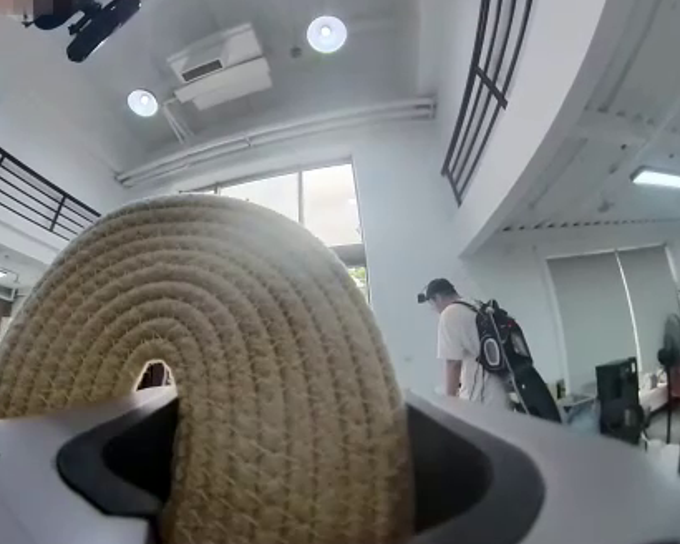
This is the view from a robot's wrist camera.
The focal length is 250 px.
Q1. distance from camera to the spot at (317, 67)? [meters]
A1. 3.508m

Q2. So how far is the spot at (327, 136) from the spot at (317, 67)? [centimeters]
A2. 124.4cm

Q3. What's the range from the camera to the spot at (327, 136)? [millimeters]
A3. 3943mm

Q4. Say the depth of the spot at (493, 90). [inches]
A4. 71.1in

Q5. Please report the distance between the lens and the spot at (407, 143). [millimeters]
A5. 3738mm

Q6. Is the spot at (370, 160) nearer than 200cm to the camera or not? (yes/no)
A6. no

